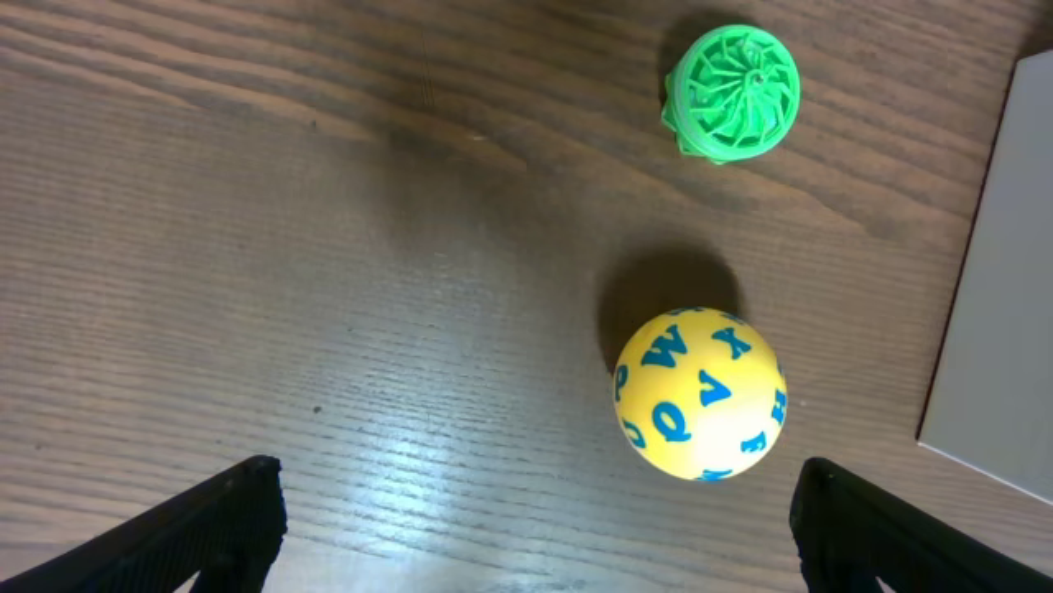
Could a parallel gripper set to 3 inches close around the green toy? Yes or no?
Yes.
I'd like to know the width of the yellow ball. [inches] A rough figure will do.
2
